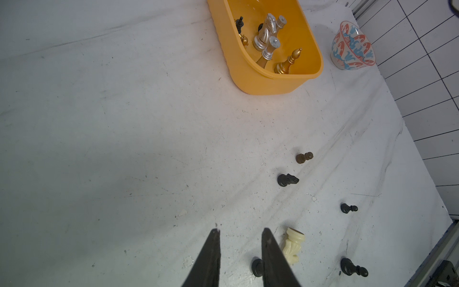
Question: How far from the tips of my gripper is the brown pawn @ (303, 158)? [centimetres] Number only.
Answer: 20.3

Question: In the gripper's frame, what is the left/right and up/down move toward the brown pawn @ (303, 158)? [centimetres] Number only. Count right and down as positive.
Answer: (10.9, 5.1)

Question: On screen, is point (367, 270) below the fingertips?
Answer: yes

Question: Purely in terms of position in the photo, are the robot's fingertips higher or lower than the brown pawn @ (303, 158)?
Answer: lower

